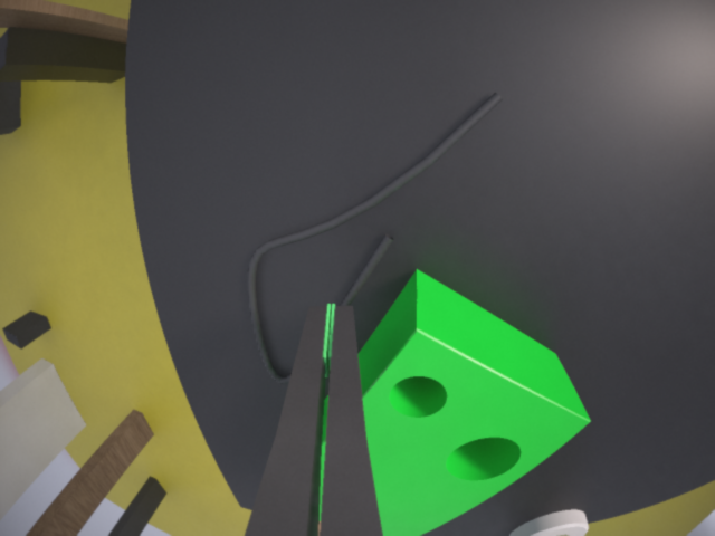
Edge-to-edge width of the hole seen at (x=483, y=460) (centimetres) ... 4 cm
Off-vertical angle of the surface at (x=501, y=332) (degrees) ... 0 deg
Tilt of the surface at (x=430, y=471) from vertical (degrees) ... 90 deg
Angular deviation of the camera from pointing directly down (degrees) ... 23 deg
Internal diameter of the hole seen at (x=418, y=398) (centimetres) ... 2 cm
